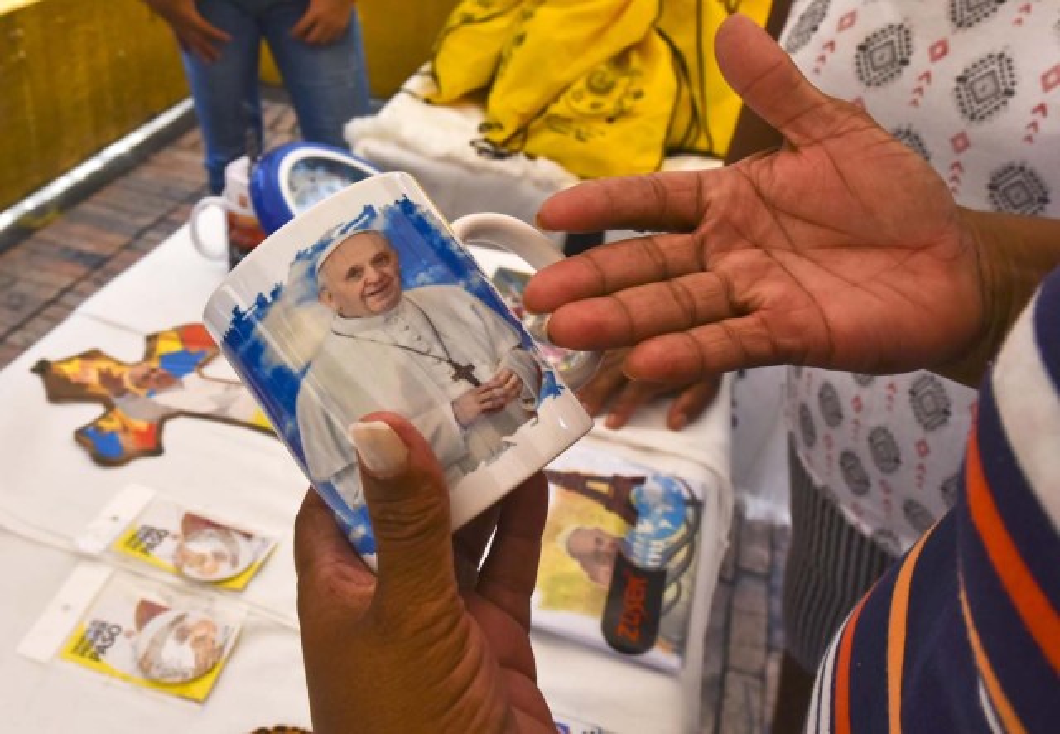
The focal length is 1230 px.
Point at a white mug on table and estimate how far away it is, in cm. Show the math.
Pixel: (232, 214)
Endpoints: (221, 259), (242, 156)
Size in pixels = √((242 - 221)² + (259 - 156)²) = 105 px
Actual size ≈ 8.1 cm
Depth = focal length · actual size / size in pixels = 1230 · 8.1 / 105 = 94.9 cm
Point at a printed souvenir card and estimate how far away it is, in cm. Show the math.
Pixel: (618, 557)
Endpoints: (602, 451), (638, 661)
Size in pixels = √((638 - 602)² + (661 - 451)²) = 213 px
Actual size ≈ 13.7 cm
Depth = focal length · actual size / size in pixels = 1230 · 13.7 / 213 = 79.1 cm
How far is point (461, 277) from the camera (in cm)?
55.6
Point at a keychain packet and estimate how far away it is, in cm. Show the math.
Pixel: (136, 632)
Endpoints: (40, 617), (231, 648)
Size in pixels = √((231 - 40)² + (648 - 617)²) = 193 px
Actual size ≈ 11.2 cm
Depth = focal length · actual size / size in pixels = 1230 · 11.2 / 193 = 71.4 cm
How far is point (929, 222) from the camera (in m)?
0.63
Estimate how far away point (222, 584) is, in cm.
74.7
